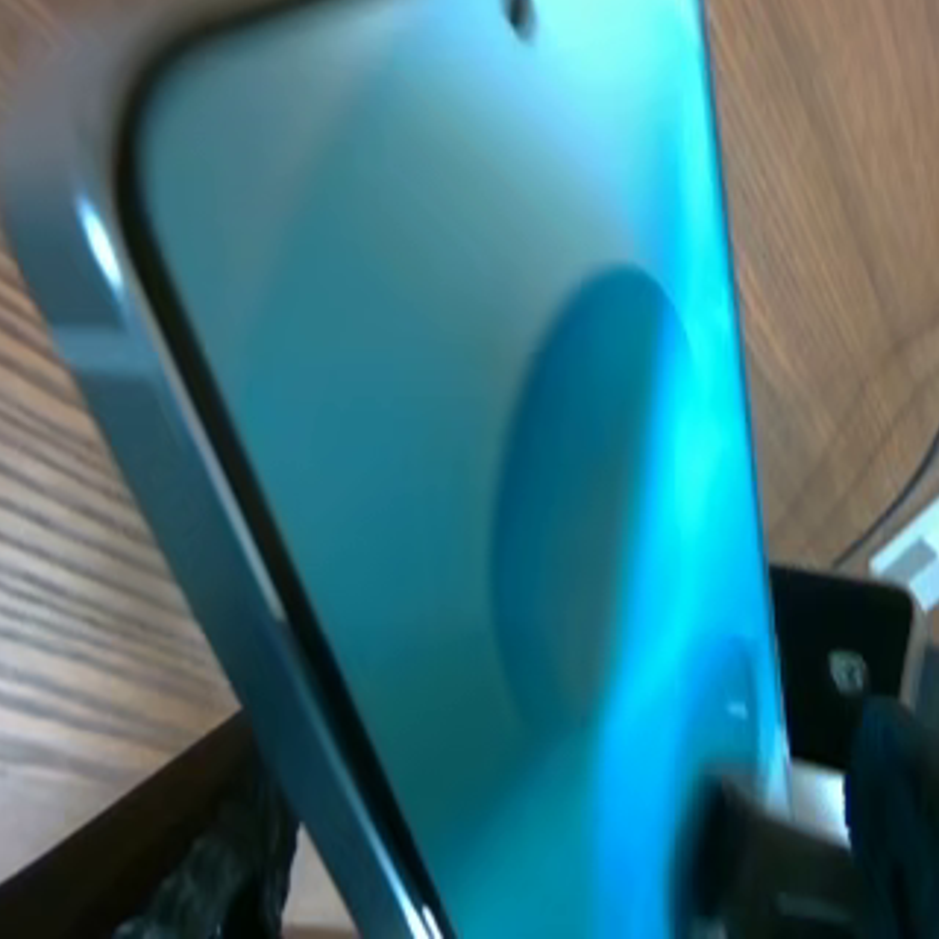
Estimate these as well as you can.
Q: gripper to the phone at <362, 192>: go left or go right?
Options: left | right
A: left
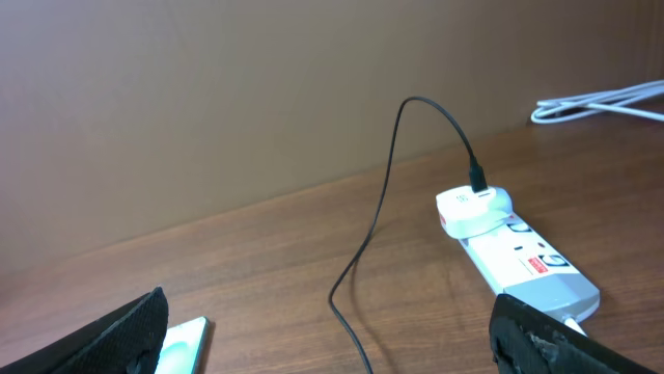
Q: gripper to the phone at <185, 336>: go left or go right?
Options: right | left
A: left
